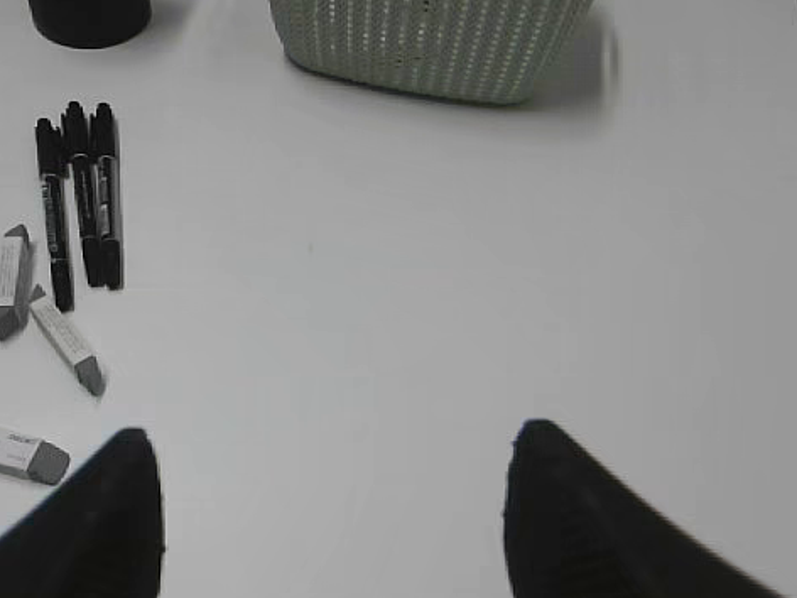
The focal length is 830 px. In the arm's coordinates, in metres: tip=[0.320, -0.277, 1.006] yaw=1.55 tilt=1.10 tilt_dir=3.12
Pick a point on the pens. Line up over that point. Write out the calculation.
Pens: pixel (85, 198)
Where the gripper would land: below the picture
Offset right in the picture ≈ -0.128 m
Offset up in the picture ≈ 0.271 m
Picture right, in the arm's axes = (cos(yaw), sin(yaw)) = (cos(1.55), sin(1.55)) = (0.021, 1.000)
Picture up, in the arm's axes = (-sin(yaw), cos(yaw)) = (-1.000, 0.021)
Move = offset right × picture right + offset up × picture up = -0.128 × (0.021, 1.000) + 0.271 × (-1.000, 0.021) = (-0.274, -0.122) m
New position = tip + move = (0.320, -0.277) + (-0.274, -0.122) = (0.046, -0.399) m
Distance to move = √((-0.274)² + (-0.122)²) = 0.300 m
Lined up to begin with (within 0.02 m)? 0.300 ≥ 0.02, so no
